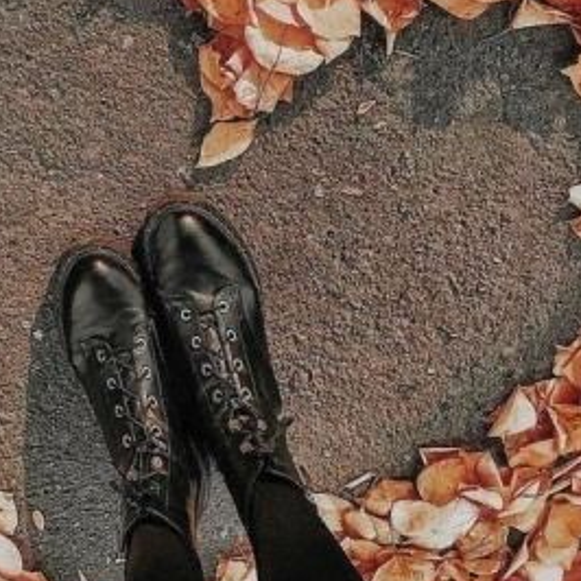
Operator: Length of the black leather boot @ x=217, y=341 (m)?
Robot: Around 0.27 m
Operator: The black leather boot @ x=217, y=341 is how far from the camera (m)?
Robot: Around 1.52 m
